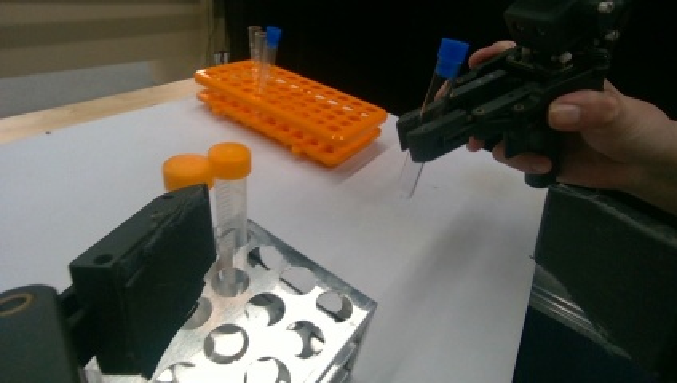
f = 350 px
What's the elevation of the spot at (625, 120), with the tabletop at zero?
Its height is 15.8 centimeters.
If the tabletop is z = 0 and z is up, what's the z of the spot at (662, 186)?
Its height is 11.2 centimeters.
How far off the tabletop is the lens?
The camera is at 22.0 centimeters.
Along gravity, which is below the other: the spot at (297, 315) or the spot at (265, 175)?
It's the spot at (265, 175).
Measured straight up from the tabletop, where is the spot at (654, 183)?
Its height is 11.2 centimeters.
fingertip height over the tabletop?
The drop is 15.5 centimeters.
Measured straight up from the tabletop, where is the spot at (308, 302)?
It's 7.4 centimeters up.
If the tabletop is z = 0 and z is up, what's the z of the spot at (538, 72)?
It's 17.1 centimeters up.
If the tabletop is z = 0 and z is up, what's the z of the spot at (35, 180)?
It's 0.0 centimeters up.
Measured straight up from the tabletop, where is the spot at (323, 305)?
It's 7.4 centimeters up.
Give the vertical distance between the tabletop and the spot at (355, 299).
Its height is 7.4 centimeters.
